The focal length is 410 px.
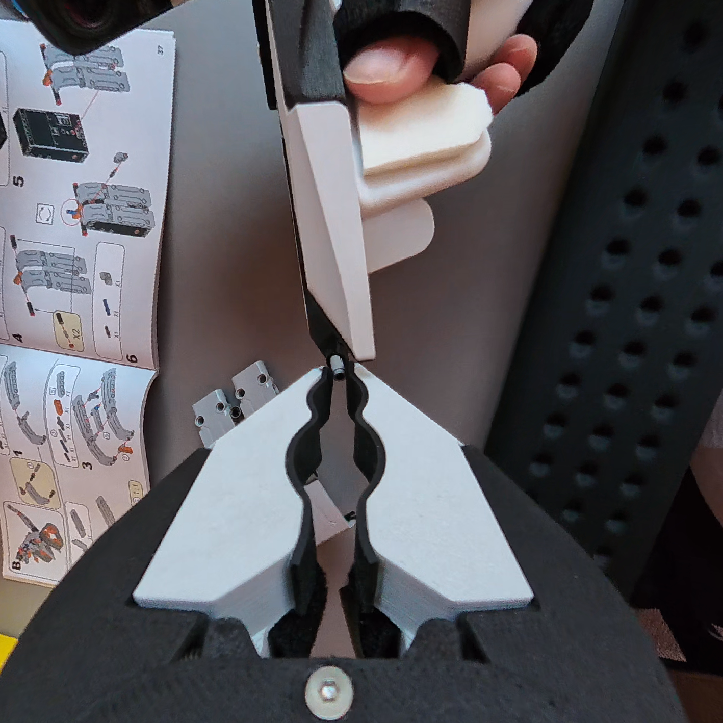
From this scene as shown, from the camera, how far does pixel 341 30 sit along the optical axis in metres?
0.12

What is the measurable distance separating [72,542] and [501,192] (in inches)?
14.23

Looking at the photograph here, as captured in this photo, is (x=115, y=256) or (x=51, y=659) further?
(x=115, y=256)

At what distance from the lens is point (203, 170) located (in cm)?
24.3

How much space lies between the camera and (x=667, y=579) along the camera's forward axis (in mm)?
351

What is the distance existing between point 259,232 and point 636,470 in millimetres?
242

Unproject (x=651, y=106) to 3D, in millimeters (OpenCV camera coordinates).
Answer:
(126, -109, 200)

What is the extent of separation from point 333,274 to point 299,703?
0.309 feet

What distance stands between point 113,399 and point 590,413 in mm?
273

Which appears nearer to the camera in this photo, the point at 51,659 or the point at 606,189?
the point at 51,659

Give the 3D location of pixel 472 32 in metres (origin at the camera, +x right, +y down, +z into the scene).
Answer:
(0.036, -0.107, 0.152)

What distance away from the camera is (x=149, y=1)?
166mm

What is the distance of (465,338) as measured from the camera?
0.781 ft

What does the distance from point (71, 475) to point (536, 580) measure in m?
0.30

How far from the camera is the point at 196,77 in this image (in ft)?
0.78

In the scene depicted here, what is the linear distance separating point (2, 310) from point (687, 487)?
50.1cm

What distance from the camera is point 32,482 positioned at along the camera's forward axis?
0.27 m

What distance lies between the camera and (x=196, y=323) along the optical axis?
25.3 cm

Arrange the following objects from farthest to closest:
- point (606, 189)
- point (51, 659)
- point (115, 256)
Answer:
1. point (115, 256)
2. point (606, 189)
3. point (51, 659)

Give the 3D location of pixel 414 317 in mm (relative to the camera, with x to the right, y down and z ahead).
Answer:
(29, -23, 240)

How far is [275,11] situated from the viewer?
0.10m

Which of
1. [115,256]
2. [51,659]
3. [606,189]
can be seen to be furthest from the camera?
[115,256]
